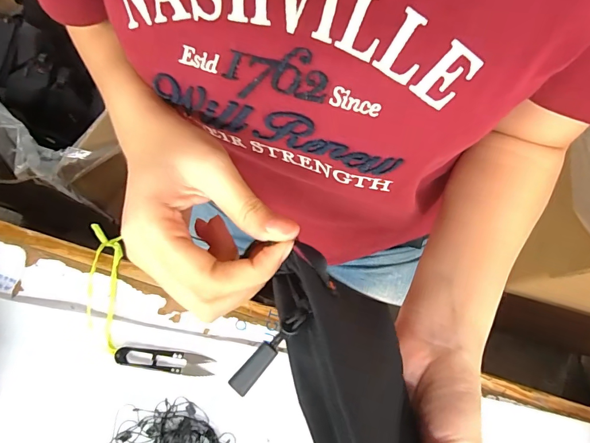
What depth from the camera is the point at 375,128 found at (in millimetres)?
197

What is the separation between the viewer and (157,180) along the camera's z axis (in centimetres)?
18.1

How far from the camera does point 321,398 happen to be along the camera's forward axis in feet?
0.519

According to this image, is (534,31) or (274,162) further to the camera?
(274,162)

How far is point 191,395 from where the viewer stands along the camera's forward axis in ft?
1.275

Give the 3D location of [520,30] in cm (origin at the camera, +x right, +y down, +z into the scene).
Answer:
(9.3, -7.9, 15.6)

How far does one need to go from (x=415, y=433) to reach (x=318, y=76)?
0.187 m

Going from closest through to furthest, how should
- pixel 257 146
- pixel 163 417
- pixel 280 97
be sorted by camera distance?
pixel 280 97, pixel 257 146, pixel 163 417

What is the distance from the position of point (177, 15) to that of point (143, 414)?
37.0cm

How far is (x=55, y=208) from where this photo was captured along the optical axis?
0.927m

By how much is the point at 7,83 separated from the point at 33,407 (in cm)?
85.8

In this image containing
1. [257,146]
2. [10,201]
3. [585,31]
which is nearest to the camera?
[585,31]

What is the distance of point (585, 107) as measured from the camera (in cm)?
23.2

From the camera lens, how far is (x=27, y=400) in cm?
38.6

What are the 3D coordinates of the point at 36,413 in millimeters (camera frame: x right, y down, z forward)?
(-261, 194, 382)

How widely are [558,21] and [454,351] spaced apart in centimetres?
16.8

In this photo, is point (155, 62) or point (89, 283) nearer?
point (155, 62)

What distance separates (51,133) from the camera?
934 mm

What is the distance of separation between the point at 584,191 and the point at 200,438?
0.488 meters

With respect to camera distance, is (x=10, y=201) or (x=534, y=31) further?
(x=10, y=201)

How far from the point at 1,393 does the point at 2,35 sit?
91.0 centimetres

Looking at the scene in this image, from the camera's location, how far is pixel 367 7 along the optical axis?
0.543 ft

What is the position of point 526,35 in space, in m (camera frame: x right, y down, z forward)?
(0.096, -0.078, 0.157)
